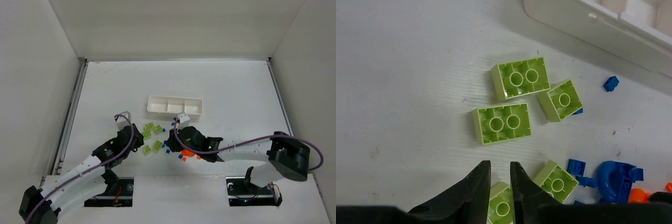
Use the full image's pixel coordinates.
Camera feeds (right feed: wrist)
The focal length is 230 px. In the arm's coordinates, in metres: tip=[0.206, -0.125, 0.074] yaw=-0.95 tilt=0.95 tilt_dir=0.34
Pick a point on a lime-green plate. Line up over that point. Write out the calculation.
Lime-green plate: pixel (501, 208)
Spot straight below the gripper: (477, 159)
Offset right in the image ≈ 0.017 m
Offset up in the image ≈ -0.043 m
Image right, in the arm's axes = (cos(yaw), sin(yaw)) = (cos(-0.95), sin(-0.95)) = (0.582, -0.813)
Image up, in the arm's axes = (-sin(yaw), cos(yaw)) = (0.813, 0.582)
Move = offset right · image right + offset up · image up = 0.017 · (0.582, -0.813) + (-0.043) · (0.813, 0.582) = (-0.025, -0.039) m
New position = tip + move = (0.206, -0.125) + (-0.025, -0.039) = (0.181, -0.164) m
Length of the move = √((-0.025)² + (-0.039)²) = 0.046 m
Lined up before the move (within 0.02 m)? 0.046 ≥ 0.02, so no
